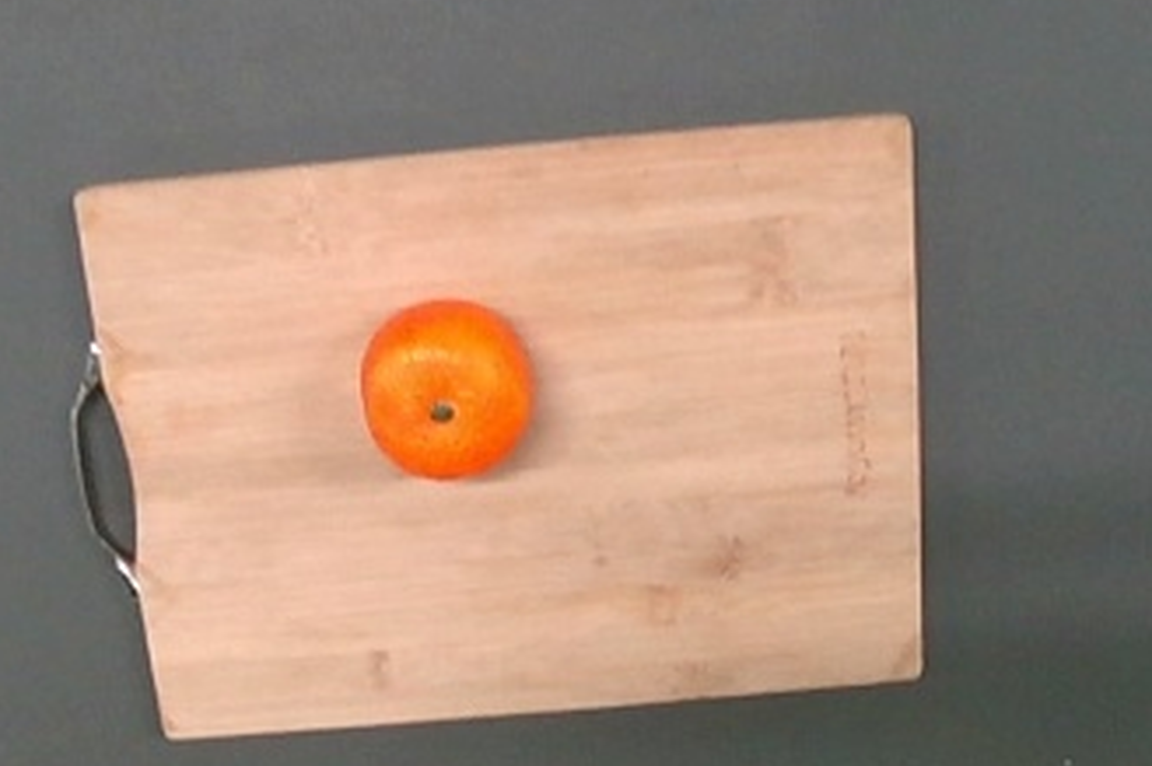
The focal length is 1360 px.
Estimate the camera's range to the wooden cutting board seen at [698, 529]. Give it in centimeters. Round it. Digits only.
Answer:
56
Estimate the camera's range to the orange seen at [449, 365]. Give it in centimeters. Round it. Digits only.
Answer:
49
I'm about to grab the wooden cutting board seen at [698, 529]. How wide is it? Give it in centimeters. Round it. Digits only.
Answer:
32
